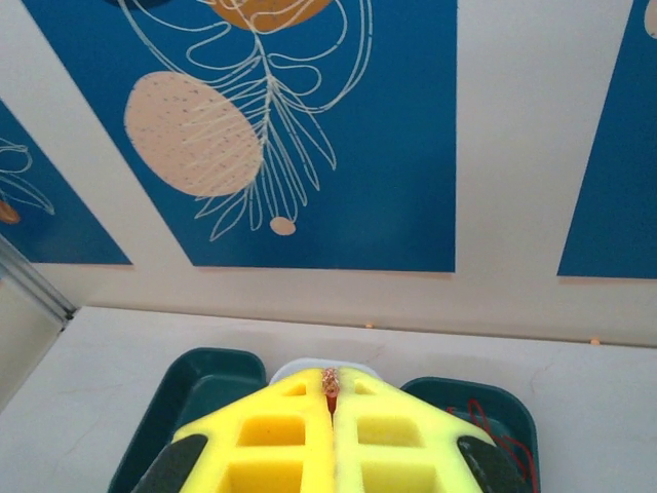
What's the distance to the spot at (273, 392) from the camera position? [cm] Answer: around 7.9 cm
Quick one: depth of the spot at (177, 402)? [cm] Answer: around 61.4 cm
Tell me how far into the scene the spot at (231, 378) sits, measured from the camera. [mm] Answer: around 642 mm
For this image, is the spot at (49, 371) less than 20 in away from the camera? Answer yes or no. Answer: no
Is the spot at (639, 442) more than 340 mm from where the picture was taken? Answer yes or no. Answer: yes
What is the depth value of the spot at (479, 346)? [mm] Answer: around 600 mm
